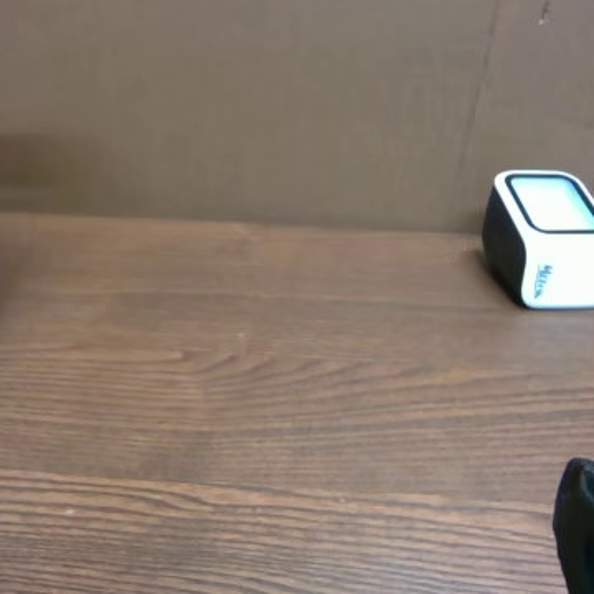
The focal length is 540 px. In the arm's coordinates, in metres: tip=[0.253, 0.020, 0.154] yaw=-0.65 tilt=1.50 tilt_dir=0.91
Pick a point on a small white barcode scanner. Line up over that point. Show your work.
Small white barcode scanner: at (555, 254)
Spot straight below the gripper: below the picture
Error right in the picture ≈ 0.247 m
Error up in the picture ≈ 0.339 m
Picture right, in the arm's axes = (cos(yaw), sin(yaw)) = (cos(-0.65), sin(-0.65)) = (0.796, -0.605)
Picture up, in the arm's axes = (-sin(yaw), cos(yaw)) = (0.605, 0.796)
Move = error right × picture right + error up × picture up = 0.247 × (0.796, -0.605) + 0.339 × (0.605, 0.796) = (0.402, 0.120) m
Goal = tip + move = (0.253, 0.020) + (0.402, 0.120) = (0.655, 0.140) m
Length of the move = √(0.402² + 0.120²) = 0.420 m
Lined up to begin with (within 0.02 m)? 0.420 ≥ 0.02, so no
